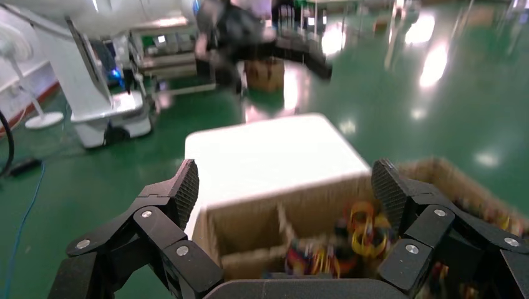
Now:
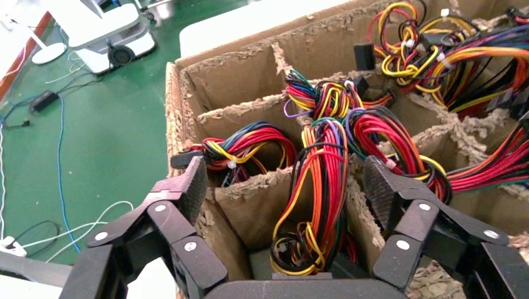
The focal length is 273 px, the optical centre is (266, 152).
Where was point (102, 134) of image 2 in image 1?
[76, 208]
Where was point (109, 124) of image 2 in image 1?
[87, 199]
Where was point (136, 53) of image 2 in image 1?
[131, 135]
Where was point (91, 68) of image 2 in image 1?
[83, 141]
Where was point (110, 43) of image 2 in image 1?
[109, 122]
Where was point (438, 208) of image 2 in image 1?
on the gripper
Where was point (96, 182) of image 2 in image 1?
[54, 262]
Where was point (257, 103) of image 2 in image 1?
[265, 255]
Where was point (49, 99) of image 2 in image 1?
[30, 166]
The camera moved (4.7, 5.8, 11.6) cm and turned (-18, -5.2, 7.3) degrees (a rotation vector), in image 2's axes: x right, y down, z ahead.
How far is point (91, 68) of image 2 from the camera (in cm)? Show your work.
In image 1: (83, 141)
Lens distortion: small
Corrected for the turn = (83, 141) rotated by (18, 5.2, -7.3) degrees = (104, 77)
Parallax in x = 104 - 91 = 13 px
Pixels from centre = 104 - 266 = -162 px
Depth = (focal length * move right - pixels from centre * move ahead) / parallax = (273 * 4.7 - (-162) * 11.6) / 13 = (1283.1 - (-1879.2)) / 13 = 3162.3 / 13 = 243.3 cm
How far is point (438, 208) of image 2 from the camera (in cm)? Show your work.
In image 1: it moves with the camera, so can't triangulate
Estimated depth ≈ 10.0 cm
